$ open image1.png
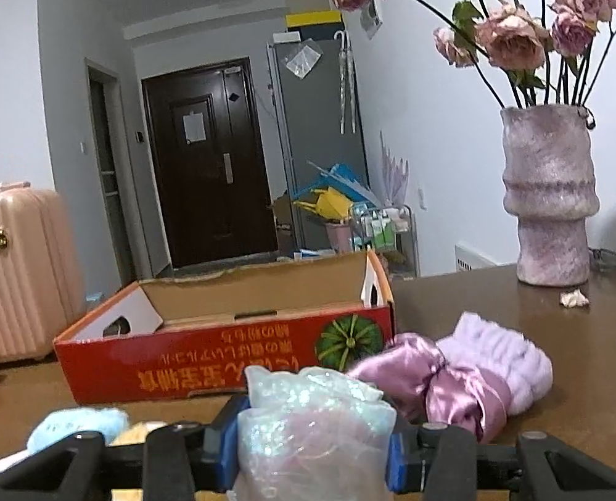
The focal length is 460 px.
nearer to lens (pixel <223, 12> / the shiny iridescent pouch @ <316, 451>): the shiny iridescent pouch @ <316, 451>
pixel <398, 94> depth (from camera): 2.05m
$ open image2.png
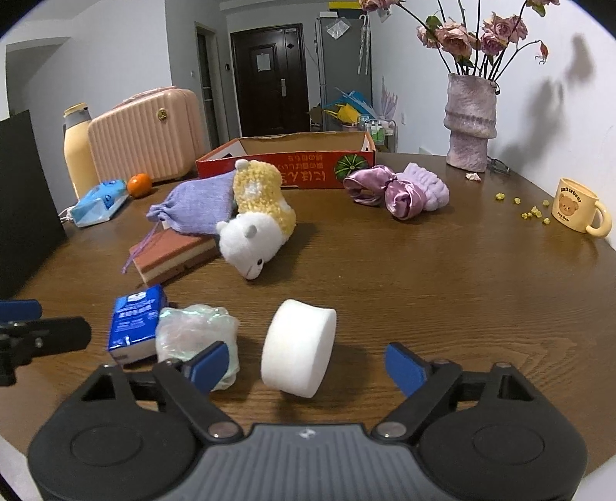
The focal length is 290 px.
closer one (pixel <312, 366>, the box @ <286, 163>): pixel <312, 366>
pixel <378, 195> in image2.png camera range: 0.41m
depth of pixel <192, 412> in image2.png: 0.06m
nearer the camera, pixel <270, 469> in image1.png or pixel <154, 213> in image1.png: pixel <270, 469> in image1.png
